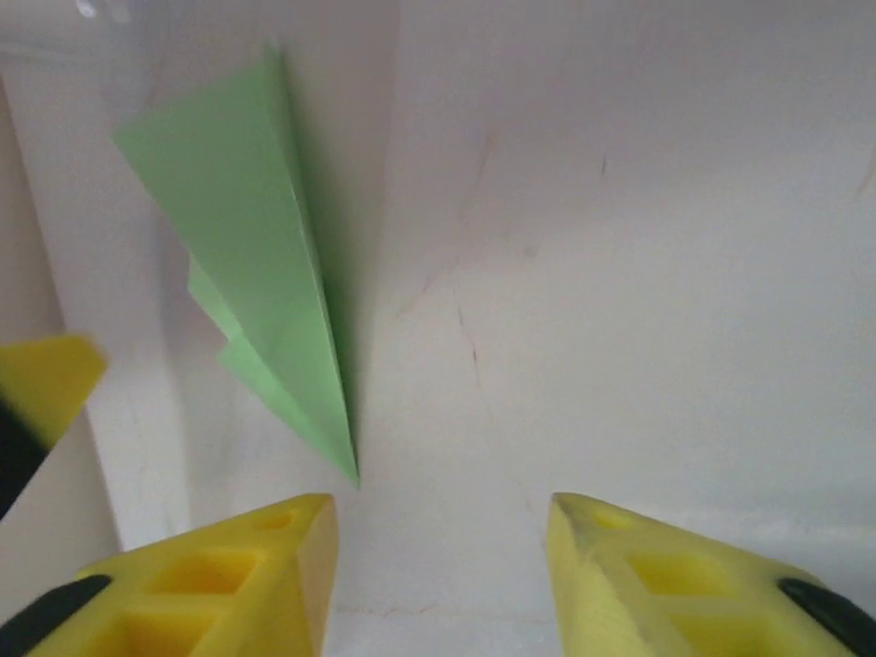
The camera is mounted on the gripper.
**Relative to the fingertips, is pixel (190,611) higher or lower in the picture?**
Lower.

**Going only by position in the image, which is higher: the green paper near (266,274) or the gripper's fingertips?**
The green paper near (266,274).

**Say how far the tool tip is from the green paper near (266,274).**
~21.3 centimeters.

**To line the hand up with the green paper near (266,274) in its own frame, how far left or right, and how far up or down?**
Left 9.1 centimeters / down 2.8 centimeters.

